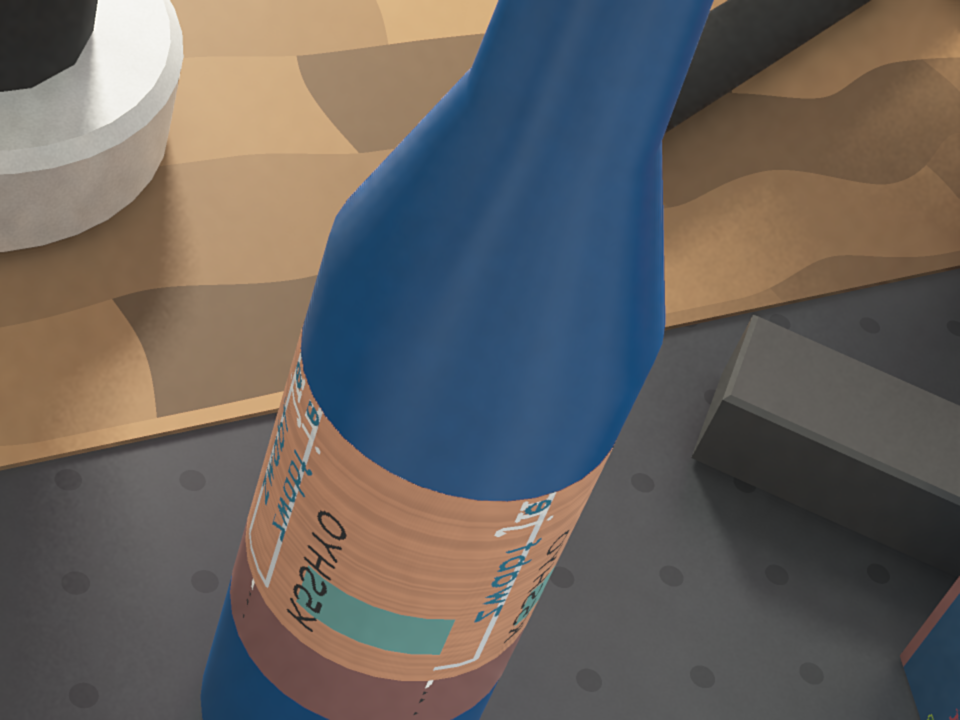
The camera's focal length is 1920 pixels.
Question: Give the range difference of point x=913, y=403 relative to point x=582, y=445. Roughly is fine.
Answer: approx. 7in

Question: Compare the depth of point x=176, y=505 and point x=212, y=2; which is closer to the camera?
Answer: point x=176, y=505

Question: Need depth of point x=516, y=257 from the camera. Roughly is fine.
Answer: approx. 12in

